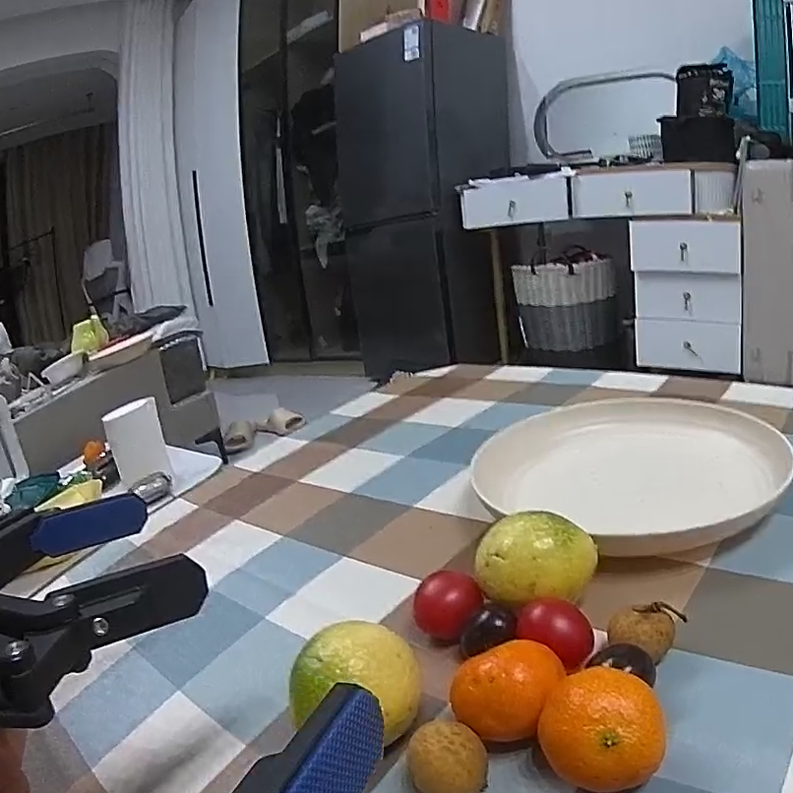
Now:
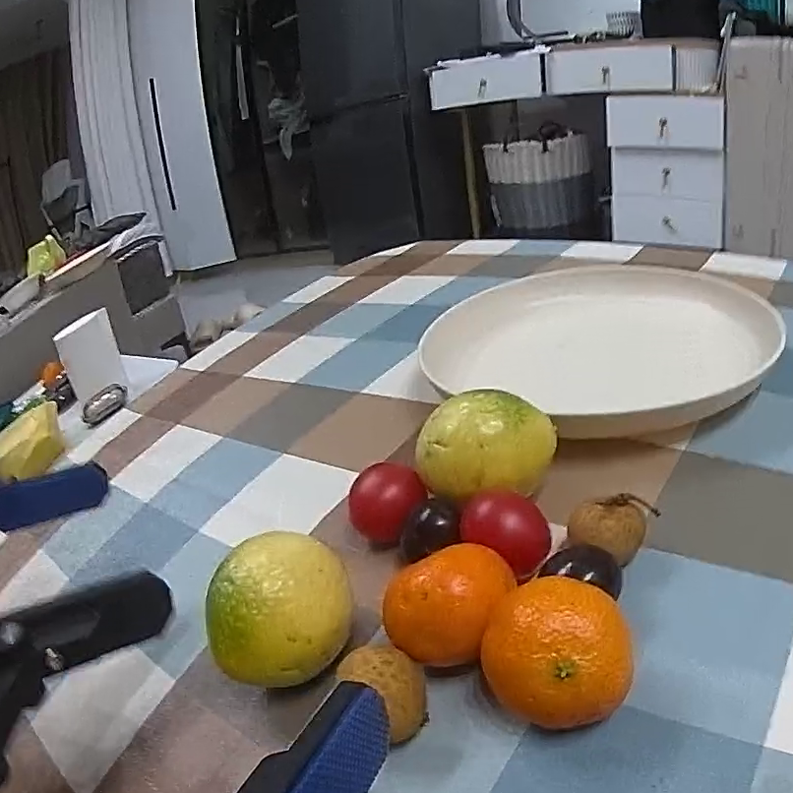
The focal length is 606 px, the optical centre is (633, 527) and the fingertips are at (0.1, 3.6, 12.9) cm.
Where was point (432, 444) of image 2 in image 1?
[491, 556]
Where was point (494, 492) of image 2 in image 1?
[545, 599]
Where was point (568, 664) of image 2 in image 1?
[613, 735]
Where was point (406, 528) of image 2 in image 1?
[467, 627]
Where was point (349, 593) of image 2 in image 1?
[420, 678]
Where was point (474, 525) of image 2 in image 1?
[528, 626]
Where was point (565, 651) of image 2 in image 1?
[611, 724]
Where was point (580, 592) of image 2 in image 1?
[623, 679]
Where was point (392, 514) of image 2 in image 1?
[453, 614]
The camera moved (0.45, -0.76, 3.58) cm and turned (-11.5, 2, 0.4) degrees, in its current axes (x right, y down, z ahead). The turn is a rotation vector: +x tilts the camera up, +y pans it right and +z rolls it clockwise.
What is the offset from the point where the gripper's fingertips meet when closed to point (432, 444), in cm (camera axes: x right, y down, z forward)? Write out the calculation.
Same point in image 1: (491, 556)
Lens distortion: too large to triangulate
Depth ≈ 20.8 cm
Right of the camera ≈ -7.2 cm
Down from the camera ≈ -3.0 cm
From the fingertips = (right, down, depth) - fingertips = (-7.2, -3.0, 20.8) - (0.1, 3.6, 12.9) = (-7.3, -6.6, 7.9) cm
If I closed now, would that point be between the fingertips? no
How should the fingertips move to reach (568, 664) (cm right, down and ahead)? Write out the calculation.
Same point in image 1: (613, 735)
Lens distortion: too large to triangulate
Depth ≈ 14.6 cm
Right of the camera = (x - centre x) × depth / focal length = (568 - 633) × 14.6 / 606 = -1.6 cm
Down from the camera = (y - centre y) × depth / focal length = (664 - 527) × 14.6 / 606 = 3.3 cm
From the fingertips = (right, down, depth) - fingertips = (-1.6, 3.3, 14.6) - (0.1, 3.6, 12.9) = (-1.7, -0.3, 1.7) cm
If I closed now, would that point be between the fingertips? no
